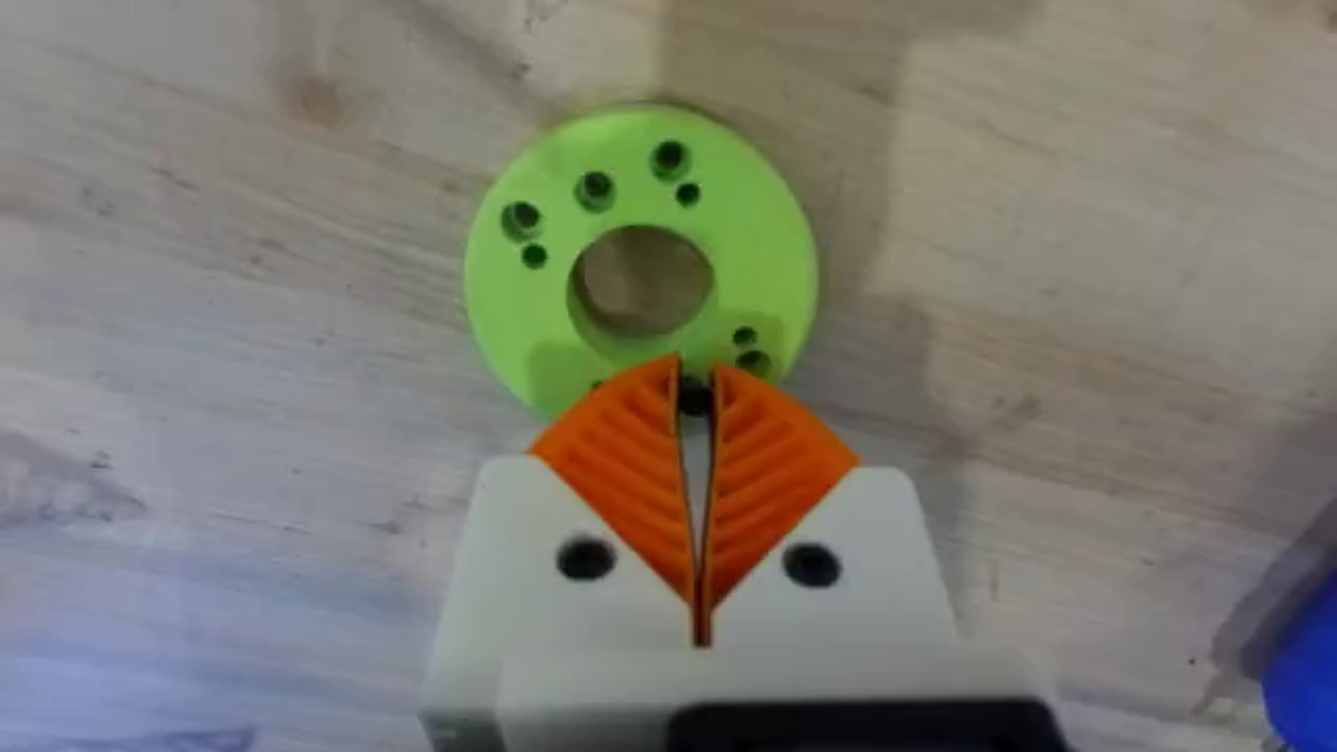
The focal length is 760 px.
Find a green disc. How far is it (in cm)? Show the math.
Pixel: (642, 166)
Opposite edges: (467, 281), (807, 225)
Size in pixels = √((807 − 467)² + (281 − 225)²) = 345 px
Real size ≈ 8.6 cm
Distance from the camera = focal length × real size ÷ size in pixels = 760 × 8.6 ÷ 345 = 18.9 cm
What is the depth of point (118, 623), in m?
0.26
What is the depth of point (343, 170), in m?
0.20
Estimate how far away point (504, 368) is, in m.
0.20
